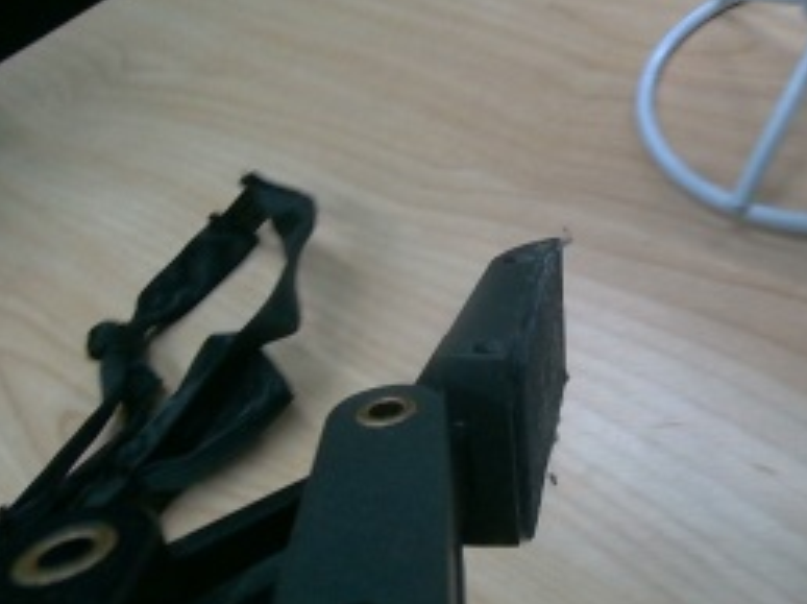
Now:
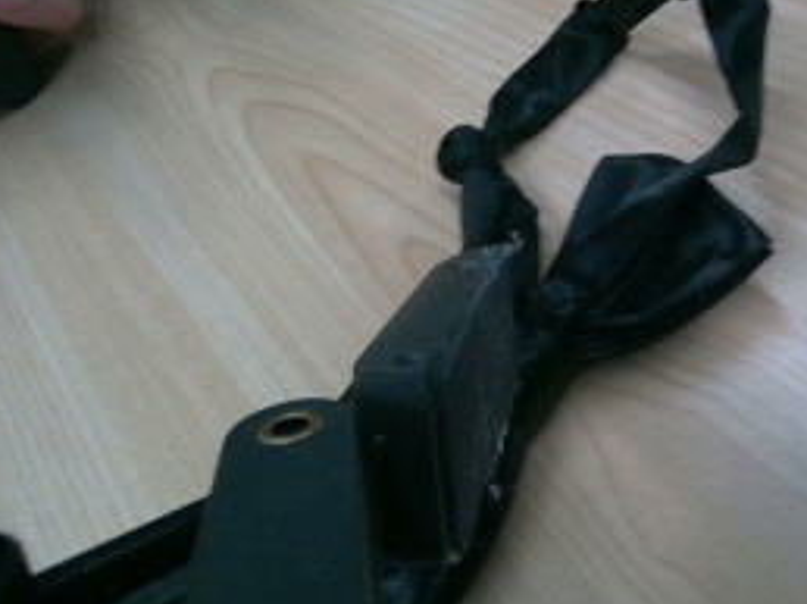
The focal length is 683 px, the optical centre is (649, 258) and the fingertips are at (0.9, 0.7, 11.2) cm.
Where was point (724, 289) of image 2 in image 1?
[258, 425]
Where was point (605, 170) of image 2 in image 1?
[207, 346]
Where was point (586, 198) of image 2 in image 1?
[192, 367]
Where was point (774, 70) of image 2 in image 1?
[356, 252]
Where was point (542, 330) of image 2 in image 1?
[118, 475]
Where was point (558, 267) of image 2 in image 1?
[151, 425]
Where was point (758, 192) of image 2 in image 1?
[323, 348]
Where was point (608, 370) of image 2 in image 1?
[194, 495]
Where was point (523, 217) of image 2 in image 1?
[147, 387]
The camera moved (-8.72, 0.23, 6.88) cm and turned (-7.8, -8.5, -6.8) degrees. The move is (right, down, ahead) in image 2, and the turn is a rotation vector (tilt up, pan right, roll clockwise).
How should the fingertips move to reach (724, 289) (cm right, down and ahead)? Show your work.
In image 1: (258, 425)
Lens distortion: small
Corrected for the turn = (258, 425) rotated by (7.8, 8.5, 6.8) degrees = (379, 284)
Disparity in x = 379 - 724 = -345 px
Pixels from centre = 379 - 649 = -270 px
Depth = (focal length * move right - pixels from centre * move ahead) / disparity = (683 * (-8.72) - (-270) * 6.88) / (-345) = (-5955.76 - (-1857.6)) / (-345) = -4098.16 / (-345) = 11.9 cm
Right of the camera = (x - centre x) * depth / focal length = (724 - 649) * 11.9 / 683 = 1.3 cm
Down from the camera = (y - centre y) * depth / focal length = (289 - 258) * 11.9 / 683 = 0.5 cm
Offset = (right, down, depth) - fingertips = (1.3, 0.5, 11.9) - (0.9, 0.7, 11.2) = (0.4, -0.2, 0.7) cm
Between the fingers? maybe
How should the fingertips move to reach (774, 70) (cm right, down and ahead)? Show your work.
In image 1: (356, 252)
Lens distortion: small
Corrected for the turn = (356, 252) rotated by (7.8, 8.5, 6.8) degrees = (474, 133)
Disparity in x = 474 - 774 = -300 px
Pixels from centre = 474 - 649 = -175 px
Depth = (focal length * move right - pixels from centre * move ahead) / disparity = (683 * (-8.72) - (-175) * 6.88) / (-300) = (-5955.76 - (-1204)) / (-300) = -4751.76 / (-300) = 15.8 cm
Right of the camera = (x - centre x) * depth / focal length = (774 - 649) * 15.8 / 683 = 2.9 cm
Down from the camera = (y - centre y) * depth / focal length = (70 - 258) * 15.8 / 683 = -4.3 cm
Offset = (right, down, depth) - fingertips = (2.9, -4.3, 15.8) - (0.9, 0.7, 11.2) = (2.0, -5.0, 4.6) cm
Between the fingers? no
